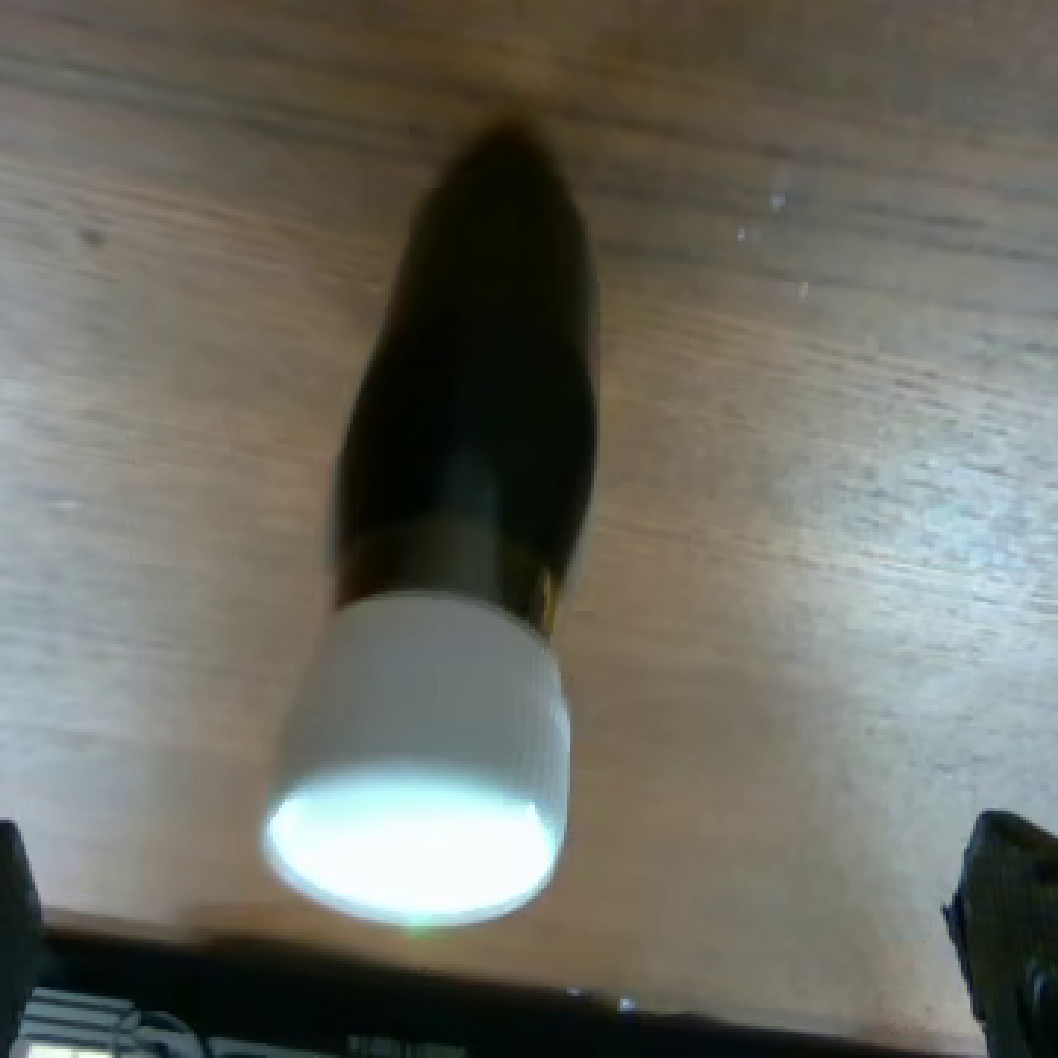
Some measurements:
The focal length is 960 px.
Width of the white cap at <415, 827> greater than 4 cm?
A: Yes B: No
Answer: B: No
